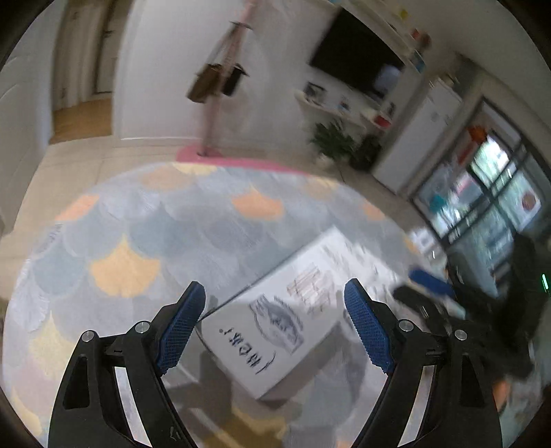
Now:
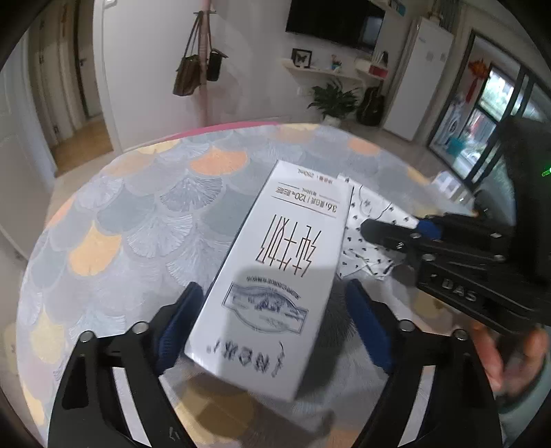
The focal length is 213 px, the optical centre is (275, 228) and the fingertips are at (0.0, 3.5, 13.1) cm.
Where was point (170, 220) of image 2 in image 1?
[214, 257]
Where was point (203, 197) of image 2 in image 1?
[246, 240]
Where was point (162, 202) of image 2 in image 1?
[205, 235]
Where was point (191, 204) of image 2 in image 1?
[235, 246]
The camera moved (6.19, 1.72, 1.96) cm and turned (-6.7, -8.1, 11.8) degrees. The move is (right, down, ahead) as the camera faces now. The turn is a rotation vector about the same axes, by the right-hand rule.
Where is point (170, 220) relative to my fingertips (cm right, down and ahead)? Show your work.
Same point in image 1: (214, 257)
Lens distortion: too large to triangulate
Depth ≈ 15.3 cm
Right of the camera ≈ -8.3 cm
Down from the camera ≈ -0.7 cm
Offset = (right, down, depth) - fingertips = (-8.3, -0.7, 15.3) - (0.0, 3.5, 13.1) = (-8.3, -4.2, 2.2) cm
Would the fingertips close on that exact spot? no
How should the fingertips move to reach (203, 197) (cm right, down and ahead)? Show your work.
Same point in image 1: (246, 240)
Lens distortion: small
Corrected for the turn = (246, 240) rotated by (6.7, 8.1, -11.8) degrees = (277, 218)
Disparity in x = 277 - 203 = 74 px
Pixels from centre = 277 - 275 = 2 px
Depth = (focal length * move right - pixels from centre * move ahead) / disparity = (213 * 6.19 - 2 * 1.96) / 74 = (1318.47 - 3.92) / 74 = 1314.55 / 74 = 17.8 cm
Right of the camera ≈ -6.3 cm
Down from the camera ≈ -2.7 cm
Offset = (right, down, depth) - fingertips = (-6.3, -2.7, 17.8) - (0.0, 3.5, 13.1) = (-6.3, -6.2, 4.7) cm
Would the fingertips close on that exact spot? no
